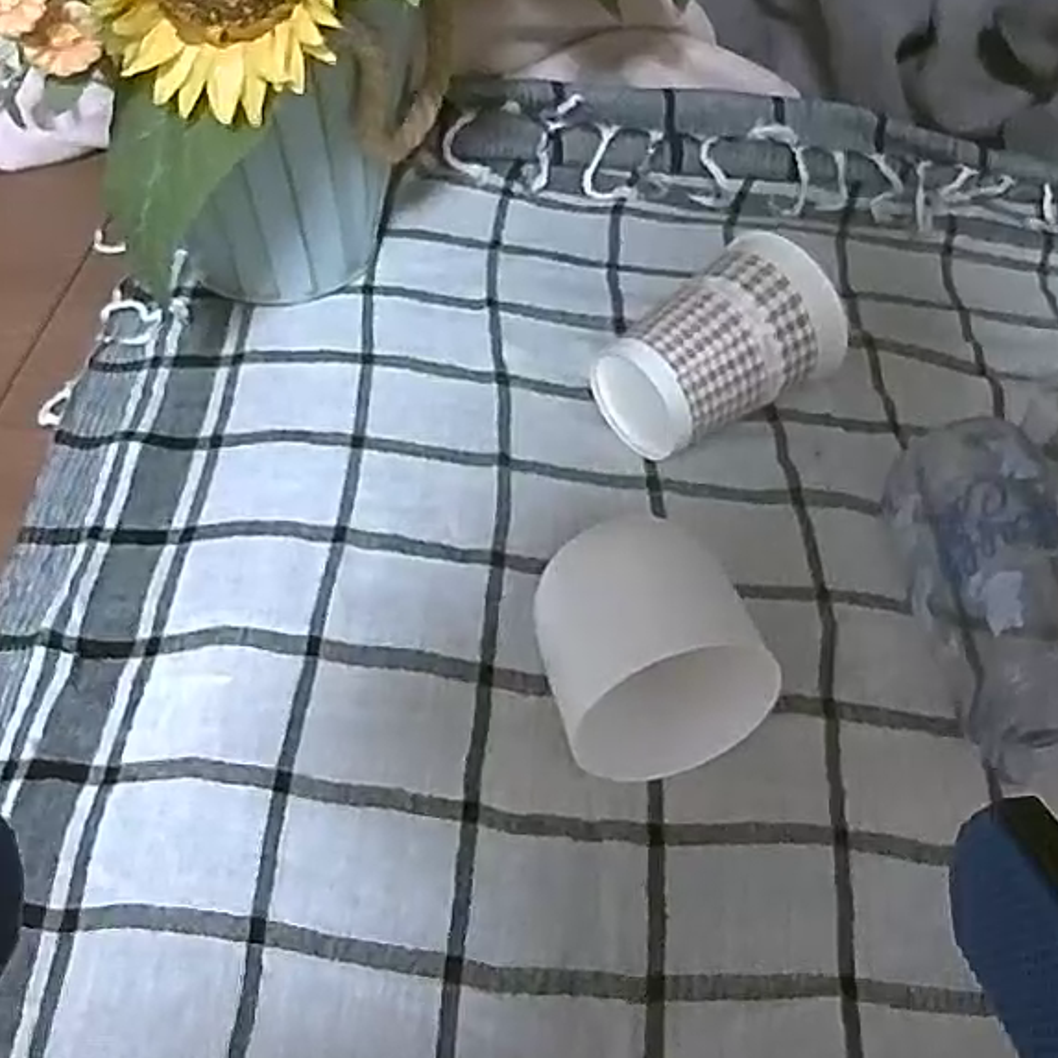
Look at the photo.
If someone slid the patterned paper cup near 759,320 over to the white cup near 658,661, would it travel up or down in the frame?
down
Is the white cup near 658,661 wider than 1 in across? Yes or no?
yes
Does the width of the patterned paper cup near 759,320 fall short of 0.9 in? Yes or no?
no
